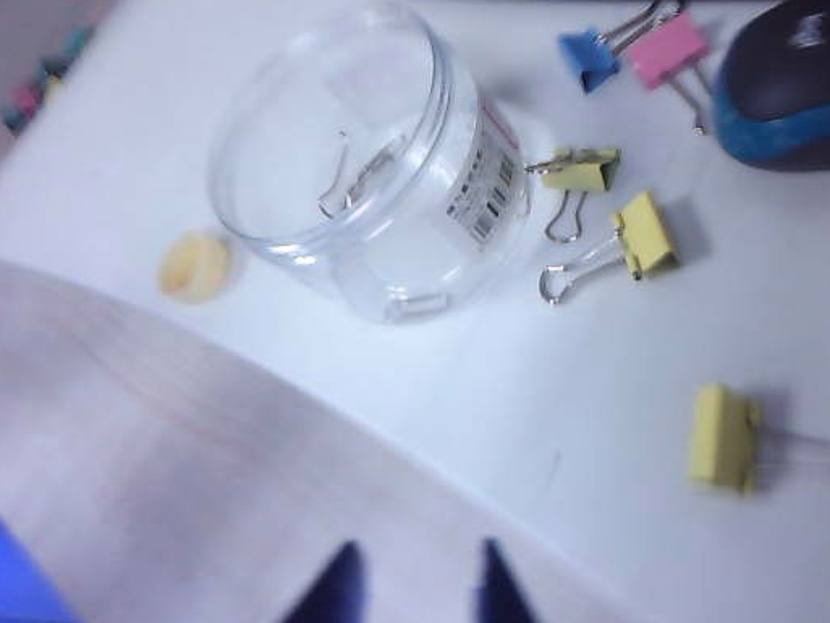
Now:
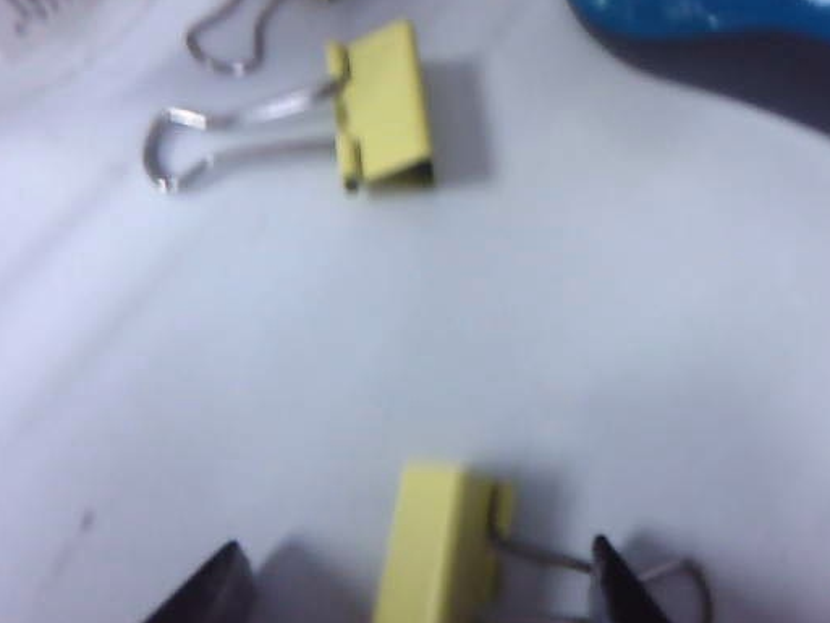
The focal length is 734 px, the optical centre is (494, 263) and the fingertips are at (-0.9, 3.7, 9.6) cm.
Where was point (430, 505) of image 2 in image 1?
[706, 404]
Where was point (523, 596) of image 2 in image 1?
[773, 454]
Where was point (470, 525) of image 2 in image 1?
[731, 415]
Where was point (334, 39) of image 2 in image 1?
[613, 210]
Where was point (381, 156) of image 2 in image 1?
[648, 258]
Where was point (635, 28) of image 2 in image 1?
[761, 156]
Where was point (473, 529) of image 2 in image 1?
[734, 418]
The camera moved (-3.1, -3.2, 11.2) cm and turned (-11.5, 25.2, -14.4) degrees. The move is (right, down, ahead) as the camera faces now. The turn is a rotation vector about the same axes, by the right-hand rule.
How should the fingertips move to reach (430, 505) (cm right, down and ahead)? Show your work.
Same point in image 1: (706, 404)
Lens distortion: small
With the camera's turn undone = (706, 404) rotated by (11.5, -25.2, 14.4) degrees = (356, 259)
Shift in y = 259 - 505 = -246 px
Pixels from centre = 259 - 263 = -4 px
Depth = (focal length * move down - pixels from centre * move ahead) / shift = (734 * (-3.2) - (-4) * 11.2) / (-246) = (-2348.8 - (-44.8)) / (-246) = -2304 / (-246) = 9.4 cm
Right of the camera = (x - centre x) * depth / focal length = (430 - 494) * 9.4 / 734 = -0.8 cm
Down from the camera = (y - centre y) * depth / focal length = (505 - 263) * 9.4 / 734 = 3.1 cm
Offset = (right, down, depth) - fingertips = (-0.8, 3.1, 9.4) - (-0.9, 3.7, 9.6) = (0.1, -0.6, -0.2) cm
Between the fingers? yes
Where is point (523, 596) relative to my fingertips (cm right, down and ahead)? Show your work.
Same point in image 1: (773, 454)
Lens distortion: small
With the camera's turn undone = (773, 454) rotated by (11.5, -25.2, 14.4) degrees = (403, 315)
Shift in y = 315 - 596 = -281 px
Pixels from centre = 315 - 263 = 52 px
Depth = (focal length * move down - pixels from centre * move ahead) / shift = (734 * (-3.2) - 52 * 11.2) / (-281) = (-2348.8 - 582.4) / (-281) = -2931.2 / (-281) = 10.4 cm
Right of the camera = (x - centre x) * depth / focal length = (523 - 494) * 10.4 / 734 = 0.4 cm
Down from the camera = (y - centre y) * depth / focal length = (596 - 263) * 10.4 / 734 = 4.7 cm
Offset = (right, down, depth) - fingertips = (0.4, 4.7, 10.4) - (-0.9, 3.7, 9.6) = (1.3, 1.0, 0.8) cm
Between the fingers? maybe
